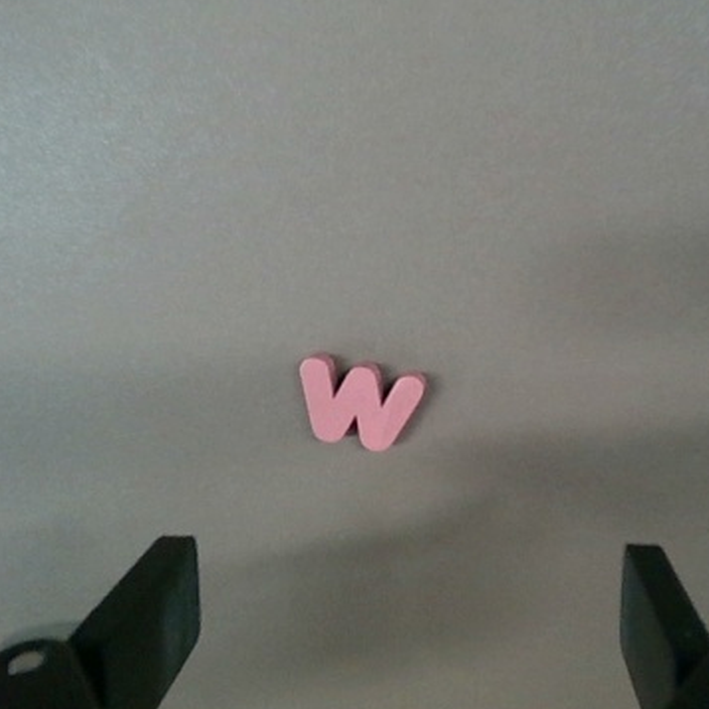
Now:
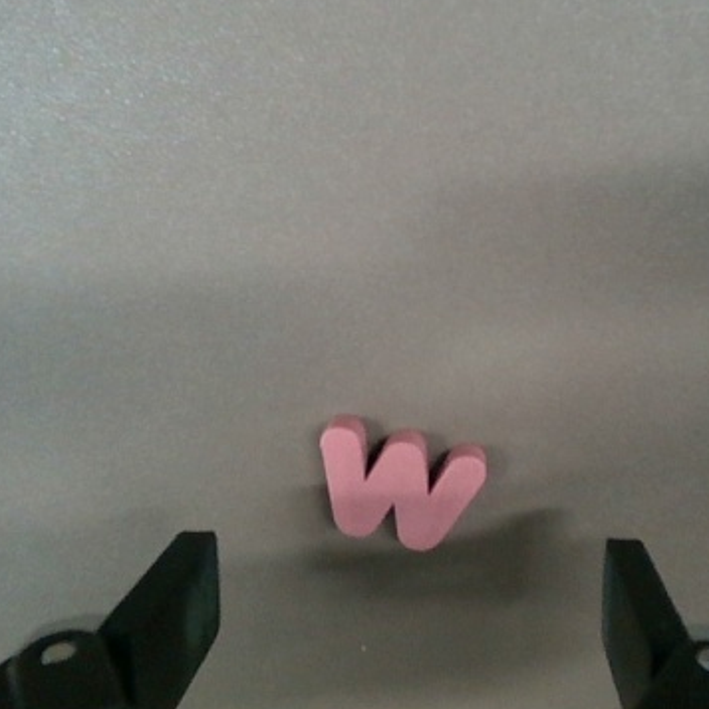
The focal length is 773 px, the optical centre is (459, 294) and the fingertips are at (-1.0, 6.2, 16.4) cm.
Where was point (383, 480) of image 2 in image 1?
[347, 398]
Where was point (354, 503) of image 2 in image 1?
[326, 415]
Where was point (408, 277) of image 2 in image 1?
[360, 245]
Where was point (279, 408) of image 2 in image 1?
[268, 347]
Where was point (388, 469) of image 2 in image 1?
[351, 390]
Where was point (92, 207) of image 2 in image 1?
[129, 205]
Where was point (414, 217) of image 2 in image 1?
[363, 201]
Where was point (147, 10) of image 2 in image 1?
[165, 62]
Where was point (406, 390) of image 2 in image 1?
[363, 331]
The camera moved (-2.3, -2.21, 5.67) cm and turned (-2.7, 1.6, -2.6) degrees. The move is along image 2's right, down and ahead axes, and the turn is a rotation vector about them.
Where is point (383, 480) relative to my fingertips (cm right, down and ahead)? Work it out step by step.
Match in image 1: (347, 398)
Lens distortion: small
With the camera's turn undone = (347, 398) rotated by (2.7, -1.6, 2.6) degrees = (322, 356)
Disparity in y = 356 - 480 = -124 px
Pixels from centre = 356 - 294 = 62 px
Depth = (focal length * move down - pixels from centre * move ahead) / disparity = (773 * (-2.21) - 62 * 5.67) / (-124) = (-1708.33 - 351.54) / (-124) = -2059.87 / (-124) = 16.6 cm
Right of the camera = (x - centre x) * depth / focal length = (383 - 459) * 16.6 / 773 = -1.6 cm
Down from the camera = (y - centre y) * depth / focal length = (480 - 294) * 16.6 / 773 = 4.0 cm
Offset = (right, down, depth) - fingertips = (-1.6, 4.0, 16.6) - (-1.0, 6.2, 16.4) = (-0.6, -2.2, 0.2) cm
Is that point where the fingertips would close? no
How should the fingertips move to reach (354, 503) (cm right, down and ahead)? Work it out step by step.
Match in image 1: (326, 415)
Lens distortion: small
With the camera's turn undone = (326, 415) rotated by (2.7, -1.6, 2.6) degrees = (300, 372)
Disparity in y = 372 - 503 = -131 px
Pixels from centre = 372 - 294 = 78 px
Depth = (focal length * move down - pixels from centre * move ahead) / disparity = (773 * (-2.21) - 78 * 5.67) / (-131) = (-1708.33 - 442.26) / (-131) = -2150.59 / (-131) = 16.4 cm
Right of the camera = (x - centre x) * depth / focal length = (354 - 459) * 16.4 / 773 = -2.2 cm
Down from the camera = (y - centre y) * depth / focal length = (503 - 294) * 16.4 / 773 = 4.4 cm
Offset = (right, down, depth) - fingertips = (-2.2, 4.4, 16.4) - (-1.0, 6.2, 16.4) = (-1.2, -1.8, 0.0) cm
Is that point where the fingertips would close? maybe
